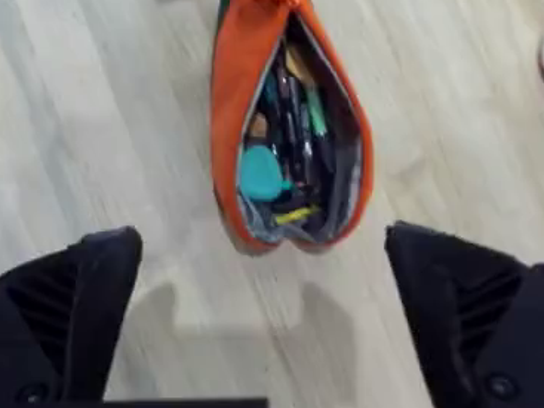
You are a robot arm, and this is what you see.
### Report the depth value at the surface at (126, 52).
0.437 metres.

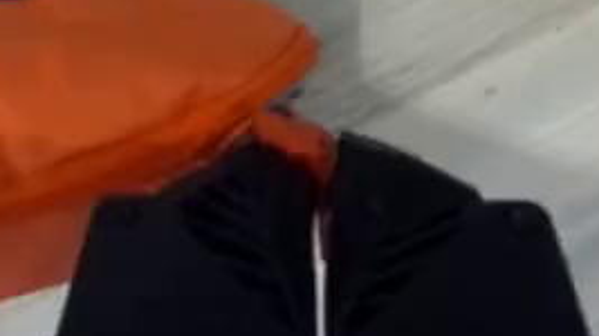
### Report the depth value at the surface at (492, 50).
0.307 metres.

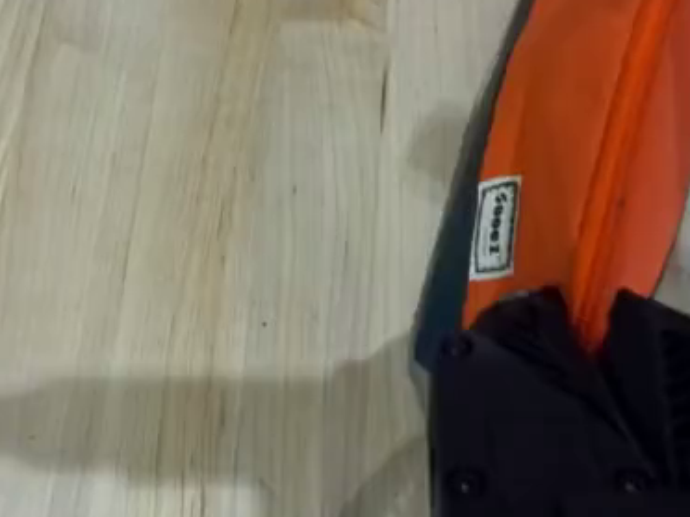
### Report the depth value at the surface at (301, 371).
0.254 metres.

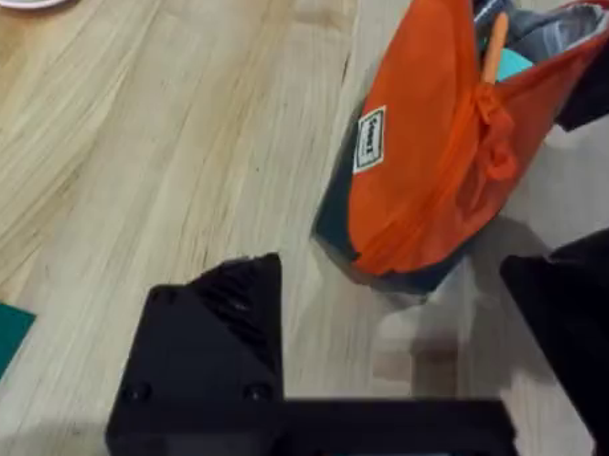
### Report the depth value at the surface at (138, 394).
0.109 metres.

